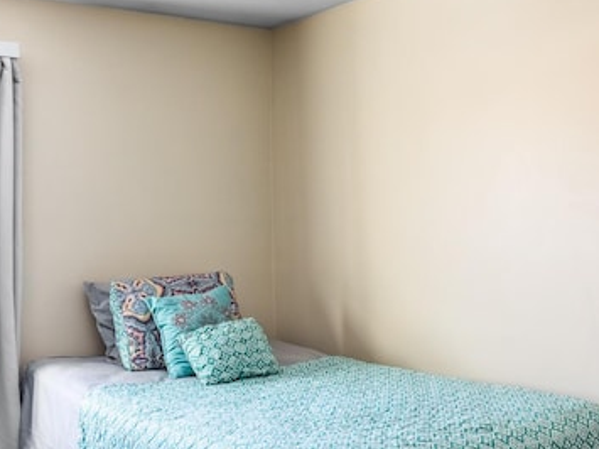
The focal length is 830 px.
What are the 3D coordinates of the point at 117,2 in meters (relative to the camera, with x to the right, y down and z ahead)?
(-0.87, -1.06, 3.90)

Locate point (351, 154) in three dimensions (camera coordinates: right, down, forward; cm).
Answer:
(25, -34, 410)

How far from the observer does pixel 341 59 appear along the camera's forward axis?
4.14 m

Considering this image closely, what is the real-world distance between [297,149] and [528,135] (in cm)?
145

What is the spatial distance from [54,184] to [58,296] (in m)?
0.53

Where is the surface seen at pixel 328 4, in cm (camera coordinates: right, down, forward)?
(14, -108, 408)

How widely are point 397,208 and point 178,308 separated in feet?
3.63

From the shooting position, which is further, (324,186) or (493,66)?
(324,186)

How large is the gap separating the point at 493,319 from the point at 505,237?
1.13ft

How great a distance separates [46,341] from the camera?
3.81m

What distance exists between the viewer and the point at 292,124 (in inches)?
175

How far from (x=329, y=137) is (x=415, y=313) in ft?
3.36

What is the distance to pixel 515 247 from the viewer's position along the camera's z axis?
10.9 feet

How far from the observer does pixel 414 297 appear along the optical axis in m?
3.78

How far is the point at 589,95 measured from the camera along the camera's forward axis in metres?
3.08

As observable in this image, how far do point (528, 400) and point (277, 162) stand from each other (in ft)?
6.92

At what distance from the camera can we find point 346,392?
3.08 metres

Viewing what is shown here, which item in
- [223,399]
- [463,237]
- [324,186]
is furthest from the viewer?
[324,186]

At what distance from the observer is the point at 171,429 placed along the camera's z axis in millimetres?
2597

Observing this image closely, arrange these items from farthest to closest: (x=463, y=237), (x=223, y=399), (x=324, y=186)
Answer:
(x=324, y=186)
(x=463, y=237)
(x=223, y=399)

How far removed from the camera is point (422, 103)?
3718 millimetres

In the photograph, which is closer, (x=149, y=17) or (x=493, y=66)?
(x=493, y=66)
